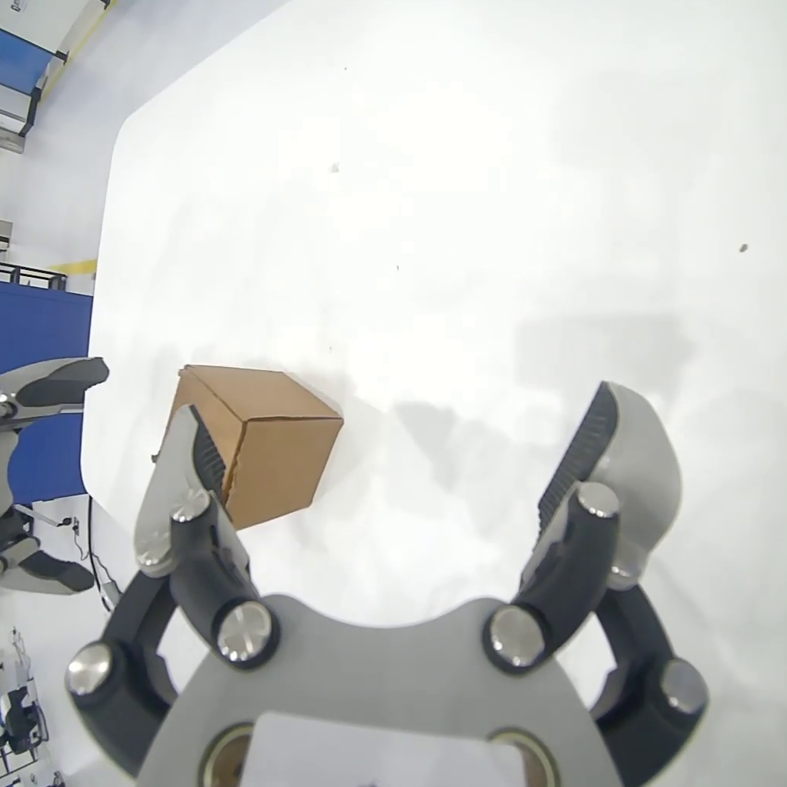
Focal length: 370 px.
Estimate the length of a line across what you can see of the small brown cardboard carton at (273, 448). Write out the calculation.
True size ≈ 11.8 cm
Endpoints: (224, 367), (308, 505)
Apparent size = √((308 − 224)² + (505 − 367)²) = 162 px
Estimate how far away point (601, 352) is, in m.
0.179
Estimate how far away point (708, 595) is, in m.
0.151
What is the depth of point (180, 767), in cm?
4.3
